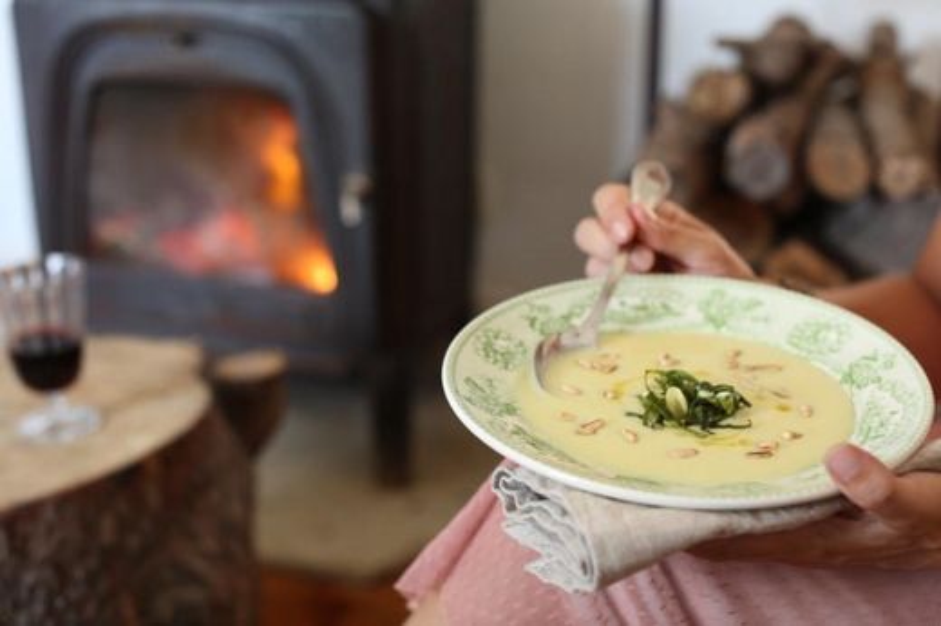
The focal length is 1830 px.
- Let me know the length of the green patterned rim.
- ~0.249 meters
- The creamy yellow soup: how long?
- ~0.165 meters
